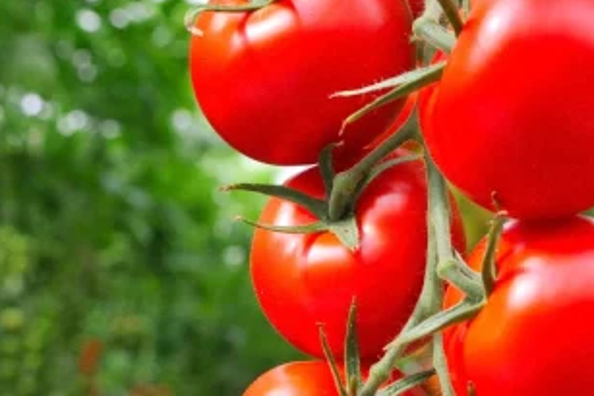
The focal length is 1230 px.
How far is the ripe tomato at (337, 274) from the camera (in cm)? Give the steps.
Edges: (374, 180), (374, 361)
Actual size ≈ 7.2 cm
Apparent size = 361 - 180 = 181 px
Depth = focal length * actual size / apparent size = 1230 * 7.2 / 181 = 48.9 cm
